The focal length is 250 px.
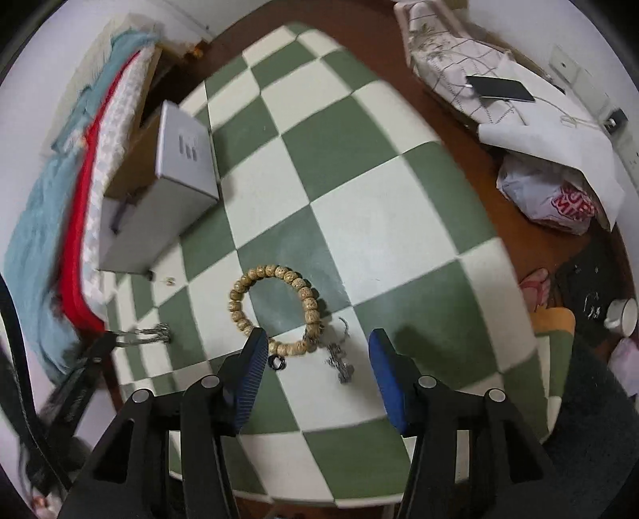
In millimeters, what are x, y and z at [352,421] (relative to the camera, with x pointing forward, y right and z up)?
(152, 25, -109)

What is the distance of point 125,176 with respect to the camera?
241 mm

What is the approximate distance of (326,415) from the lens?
16.0 centimetres

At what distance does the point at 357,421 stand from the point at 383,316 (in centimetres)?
8.0

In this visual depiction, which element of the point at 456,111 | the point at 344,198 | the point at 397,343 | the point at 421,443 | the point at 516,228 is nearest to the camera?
the point at 421,443

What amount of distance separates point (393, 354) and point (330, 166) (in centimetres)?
14.3

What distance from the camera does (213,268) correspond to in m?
0.215

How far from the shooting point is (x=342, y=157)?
17.2 centimetres

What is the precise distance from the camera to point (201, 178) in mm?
202

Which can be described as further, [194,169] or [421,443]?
[194,169]

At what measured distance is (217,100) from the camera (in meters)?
0.250

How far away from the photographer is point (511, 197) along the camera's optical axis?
436mm

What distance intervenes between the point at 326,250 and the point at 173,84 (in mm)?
2217

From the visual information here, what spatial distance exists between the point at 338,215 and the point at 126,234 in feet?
0.691

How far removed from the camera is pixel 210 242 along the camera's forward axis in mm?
220

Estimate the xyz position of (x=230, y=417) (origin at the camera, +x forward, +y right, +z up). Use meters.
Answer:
(0.061, -0.026, -0.044)
